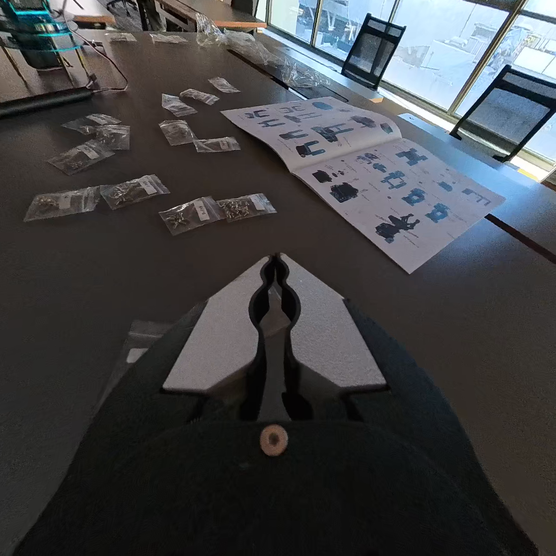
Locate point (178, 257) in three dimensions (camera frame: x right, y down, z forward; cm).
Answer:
(-9.5, -1.9, 22.1)

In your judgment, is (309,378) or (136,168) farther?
(136,168)

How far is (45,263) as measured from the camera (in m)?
0.199

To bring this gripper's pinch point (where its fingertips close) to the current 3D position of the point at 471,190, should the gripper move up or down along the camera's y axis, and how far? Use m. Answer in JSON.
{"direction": "up", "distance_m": 0.129}

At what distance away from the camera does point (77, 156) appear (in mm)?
287

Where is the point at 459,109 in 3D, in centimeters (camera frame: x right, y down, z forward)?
(206.2, -191.7, 265.6)

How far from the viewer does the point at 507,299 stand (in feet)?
0.826

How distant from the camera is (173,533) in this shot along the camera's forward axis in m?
0.039

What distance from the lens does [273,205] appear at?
286mm

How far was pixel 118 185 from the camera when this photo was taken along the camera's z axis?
26.6 centimetres

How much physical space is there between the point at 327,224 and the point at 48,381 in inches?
10.95

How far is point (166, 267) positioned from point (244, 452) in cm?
19.6

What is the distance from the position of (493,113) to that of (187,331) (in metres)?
2.519

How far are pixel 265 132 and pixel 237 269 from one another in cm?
27.5

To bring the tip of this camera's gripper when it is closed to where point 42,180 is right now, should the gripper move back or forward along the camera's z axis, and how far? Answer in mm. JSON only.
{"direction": "forward", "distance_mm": 102}

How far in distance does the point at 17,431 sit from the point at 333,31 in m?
4.929

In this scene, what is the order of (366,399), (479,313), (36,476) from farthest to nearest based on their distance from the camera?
(479,313) > (36,476) > (366,399)

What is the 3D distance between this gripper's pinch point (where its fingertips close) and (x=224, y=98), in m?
0.456

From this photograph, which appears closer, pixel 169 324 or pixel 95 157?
pixel 169 324

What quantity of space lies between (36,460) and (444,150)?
0.662 meters

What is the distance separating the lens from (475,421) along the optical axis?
17.5cm

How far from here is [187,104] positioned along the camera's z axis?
0.413m

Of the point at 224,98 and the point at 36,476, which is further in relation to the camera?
the point at 224,98

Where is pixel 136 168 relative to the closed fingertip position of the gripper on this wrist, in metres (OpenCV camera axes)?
(-0.174, -0.123, 0.137)

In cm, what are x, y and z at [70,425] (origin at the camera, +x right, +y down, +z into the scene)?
(-12.5, 8.9, 14.0)

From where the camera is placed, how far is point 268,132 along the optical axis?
378 millimetres

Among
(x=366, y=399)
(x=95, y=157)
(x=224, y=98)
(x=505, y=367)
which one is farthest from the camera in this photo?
(x=224, y=98)
